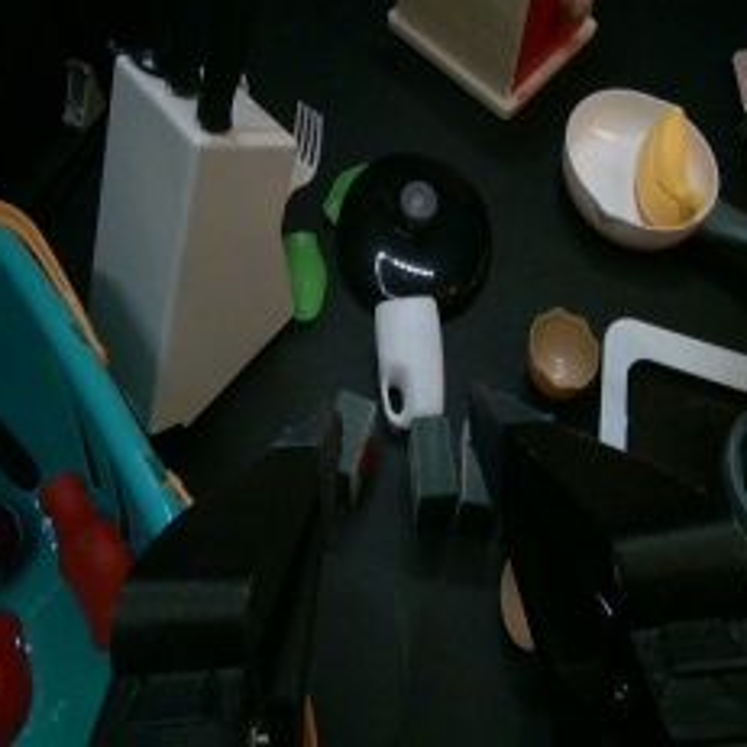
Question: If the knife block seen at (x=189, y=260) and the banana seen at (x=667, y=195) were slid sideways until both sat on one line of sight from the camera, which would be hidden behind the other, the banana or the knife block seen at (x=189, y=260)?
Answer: the banana

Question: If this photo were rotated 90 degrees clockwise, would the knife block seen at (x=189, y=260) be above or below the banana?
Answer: above

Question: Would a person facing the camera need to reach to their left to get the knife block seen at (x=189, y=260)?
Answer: no

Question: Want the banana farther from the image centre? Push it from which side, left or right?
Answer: left

